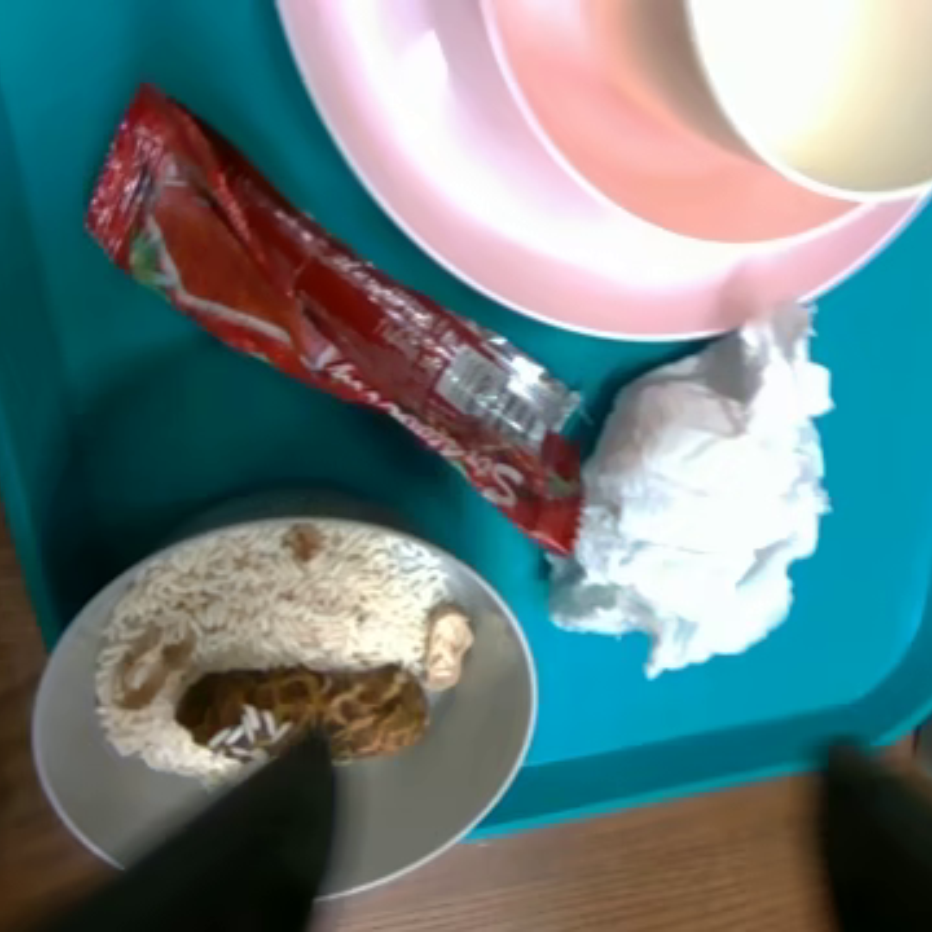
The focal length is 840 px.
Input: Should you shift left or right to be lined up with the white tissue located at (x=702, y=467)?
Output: Right.
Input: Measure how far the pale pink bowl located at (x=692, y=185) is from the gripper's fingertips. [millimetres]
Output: Roughly 134 millimetres.
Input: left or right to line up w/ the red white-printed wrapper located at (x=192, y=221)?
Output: Looks like left.
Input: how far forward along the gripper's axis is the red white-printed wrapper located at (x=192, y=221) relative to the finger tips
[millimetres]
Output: 123 millimetres from the fingertips.
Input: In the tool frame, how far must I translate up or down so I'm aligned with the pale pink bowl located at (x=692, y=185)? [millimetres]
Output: The TCP, moving up or down in the gripper's frame to center on the pale pink bowl located at (x=692, y=185), needs to go 47 millimetres up.
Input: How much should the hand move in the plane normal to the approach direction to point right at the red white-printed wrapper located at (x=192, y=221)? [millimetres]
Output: The gripper should go 87 millimetres left and 39 millimetres up.
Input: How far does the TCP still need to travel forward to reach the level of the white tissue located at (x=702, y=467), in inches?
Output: About 4.7 inches.
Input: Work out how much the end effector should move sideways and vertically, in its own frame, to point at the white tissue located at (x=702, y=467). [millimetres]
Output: Aligning the claw with the white tissue located at (x=702, y=467) in the end effector's frame takes 31 millimetres right and 20 millimetres down.
